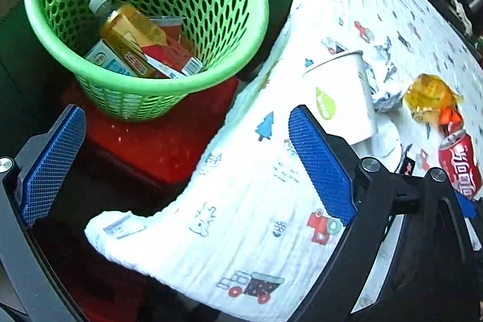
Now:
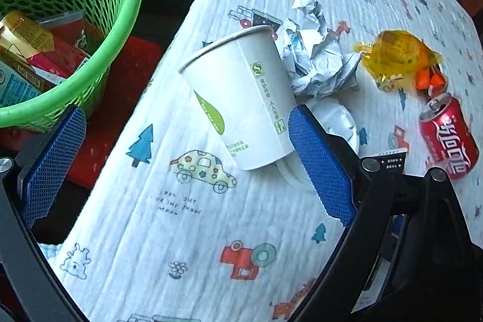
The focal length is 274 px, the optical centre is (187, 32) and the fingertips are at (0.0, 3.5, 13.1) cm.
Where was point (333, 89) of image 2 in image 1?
[391, 106]
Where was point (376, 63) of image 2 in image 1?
[412, 98]
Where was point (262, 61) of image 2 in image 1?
[361, 73]
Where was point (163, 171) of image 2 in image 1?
[279, 147]
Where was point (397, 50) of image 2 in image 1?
[429, 89]
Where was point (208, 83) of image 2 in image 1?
[328, 82]
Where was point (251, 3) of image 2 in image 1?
[335, 37]
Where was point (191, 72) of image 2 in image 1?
[315, 74]
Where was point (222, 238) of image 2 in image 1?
[311, 206]
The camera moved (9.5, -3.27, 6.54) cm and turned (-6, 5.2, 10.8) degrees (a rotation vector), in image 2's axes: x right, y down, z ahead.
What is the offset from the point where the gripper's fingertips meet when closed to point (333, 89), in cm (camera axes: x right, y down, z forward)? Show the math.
Match in image 1: (391, 106)
Lens distortion: large, but it has little effect on this depth
Corrected for the turn = (391, 106) rotated by (6, -5.2, -10.8) degrees = (359, 39)
Shift in y = 39 − 89 = -50 px
Pixels from centre = 39 − 32 = 7 px
Depth = (focal length × move down − pixels from centre × move ahead) / shift = (274 × (-3.27) − 7 × 6.54) / (-50) = (-895.98 − 45.78) / (-50) = -941.76 / (-50) = 18.8 cm
Right of the camera ≈ 11.3 cm
Down from the camera ≈ 4.4 cm
Offset = (right, down, depth) − fingertips = (11.3, 4.4, 18.8) − (0.0, 3.5, 13.1) = (11.3, 0.9, 5.7) cm
Would the fingertips close on that exact spot? no
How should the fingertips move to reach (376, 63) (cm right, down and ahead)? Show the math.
Match in image 1: (412, 98)
Lens distortion: too large to triangulate
Depth by eye ≈ 24.9 cm
Right of the camera ≈ 20.8 cm
Down from the camera ≈ 3.4 cm
Offset = (right, down, depth) − fingertips = (20.8, 3.4, 24.9) − (0.0, 3.5, 13.1) = (20.8, -0.1, 11.8) cm
Would the fingertips close on that exact spot? no
